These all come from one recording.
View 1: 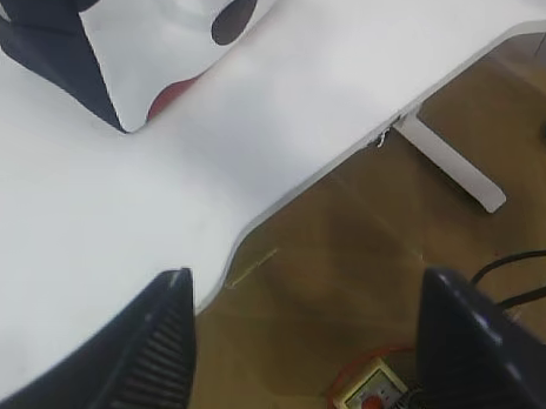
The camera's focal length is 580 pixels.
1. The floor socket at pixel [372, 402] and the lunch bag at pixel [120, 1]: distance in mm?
Approximately 895mm.
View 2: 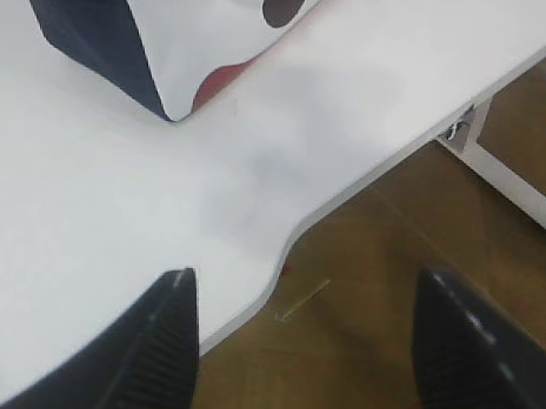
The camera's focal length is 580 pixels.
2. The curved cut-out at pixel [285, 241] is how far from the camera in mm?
Depth: 373mm.
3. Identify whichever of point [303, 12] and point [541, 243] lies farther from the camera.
Point [541, 243], it's more distant.
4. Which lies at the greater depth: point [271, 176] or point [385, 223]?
Point [385, 223] is farther.
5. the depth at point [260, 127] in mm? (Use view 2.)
The camera is 422mm from point [260, 127].
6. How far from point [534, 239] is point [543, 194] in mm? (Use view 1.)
Looks like 114mm.
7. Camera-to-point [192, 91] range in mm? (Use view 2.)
It's roughly 409mm from the lens.
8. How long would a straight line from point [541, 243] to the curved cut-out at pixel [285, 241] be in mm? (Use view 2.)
My estimate is 954mm.
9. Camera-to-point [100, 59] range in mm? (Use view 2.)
I'd say 394mm.
